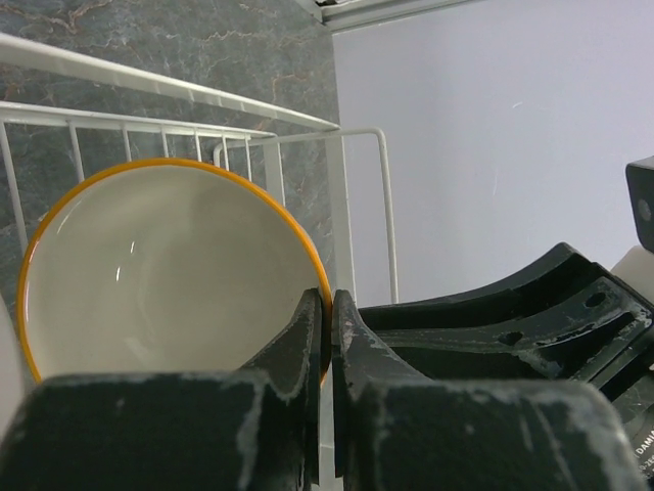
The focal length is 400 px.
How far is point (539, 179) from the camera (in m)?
0.579
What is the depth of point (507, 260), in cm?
61.4
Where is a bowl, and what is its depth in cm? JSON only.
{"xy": [167, 266], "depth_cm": 15.2}
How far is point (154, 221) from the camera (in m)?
0.145
